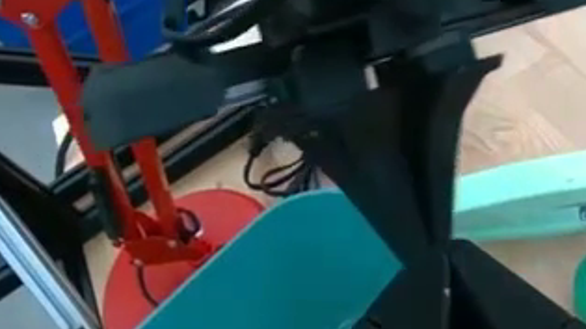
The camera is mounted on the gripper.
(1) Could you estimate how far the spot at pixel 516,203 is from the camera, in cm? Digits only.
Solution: 35.6
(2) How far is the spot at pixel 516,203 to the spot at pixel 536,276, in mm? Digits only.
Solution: 52
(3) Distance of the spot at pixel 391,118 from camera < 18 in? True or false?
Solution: True.
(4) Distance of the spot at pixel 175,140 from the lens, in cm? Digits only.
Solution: 56.6
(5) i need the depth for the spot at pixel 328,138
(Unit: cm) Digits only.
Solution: 19.7
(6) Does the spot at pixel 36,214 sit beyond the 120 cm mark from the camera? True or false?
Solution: False.
